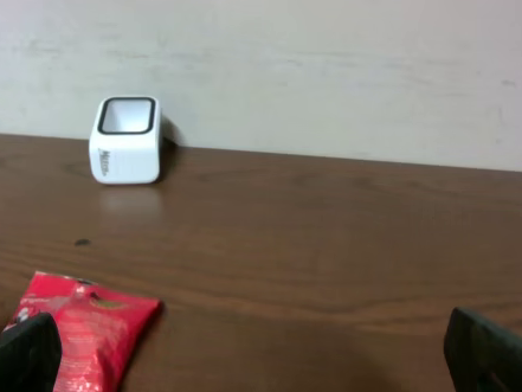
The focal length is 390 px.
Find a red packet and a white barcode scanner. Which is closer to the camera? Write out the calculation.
Red packet: pixel (101, 315), depth: about 27.1 cm
White barcode scanner: pixel (124, 137), depth: about 48.1 cm
Compare the depths: 27.1 < 48.1
Closer: red packet
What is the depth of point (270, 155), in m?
0.598
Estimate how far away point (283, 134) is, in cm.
59.4
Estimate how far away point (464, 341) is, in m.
0.088
